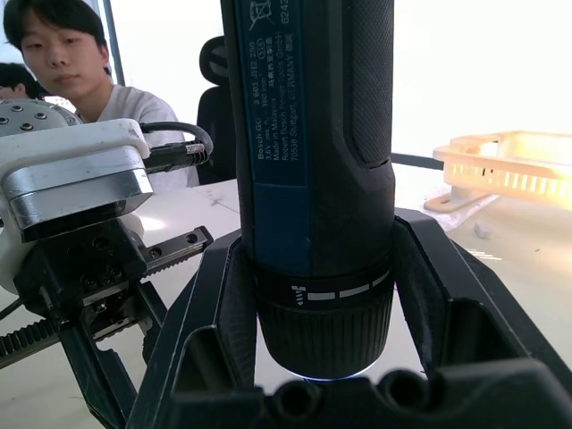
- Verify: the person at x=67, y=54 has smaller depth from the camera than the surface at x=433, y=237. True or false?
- False
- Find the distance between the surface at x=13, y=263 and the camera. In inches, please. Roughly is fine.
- 5 in
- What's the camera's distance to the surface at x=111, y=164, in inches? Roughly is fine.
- 4 in
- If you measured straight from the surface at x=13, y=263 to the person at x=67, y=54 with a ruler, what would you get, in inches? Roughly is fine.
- 34 in
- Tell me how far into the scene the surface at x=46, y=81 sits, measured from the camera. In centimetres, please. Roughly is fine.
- 82 cm
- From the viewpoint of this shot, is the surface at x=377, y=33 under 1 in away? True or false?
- False
